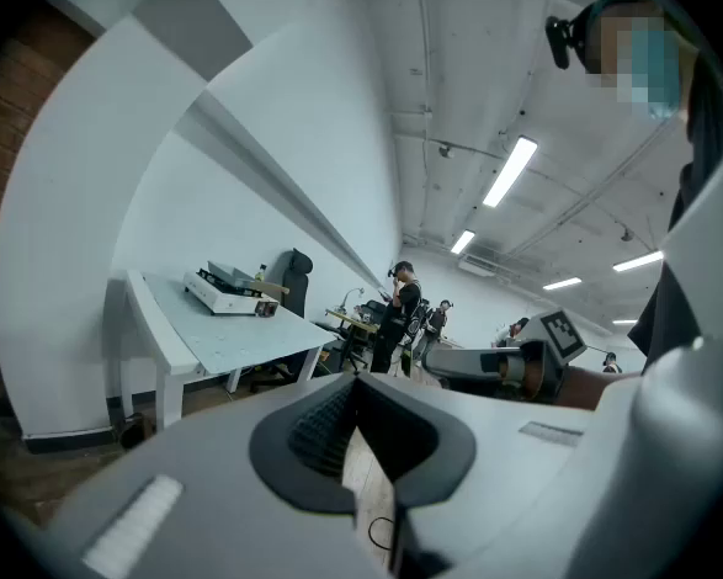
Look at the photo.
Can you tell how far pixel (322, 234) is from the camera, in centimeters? Close to 166.0 cm.
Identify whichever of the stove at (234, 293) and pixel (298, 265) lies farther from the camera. I'd go with pixel (298, 265).
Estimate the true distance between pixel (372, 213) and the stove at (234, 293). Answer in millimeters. My estimate is 2037 mm.
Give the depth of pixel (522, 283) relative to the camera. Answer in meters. The camera is 4.304 m from pixel (522, 283).
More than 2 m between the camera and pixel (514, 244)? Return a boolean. True
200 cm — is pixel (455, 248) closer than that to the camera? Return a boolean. False
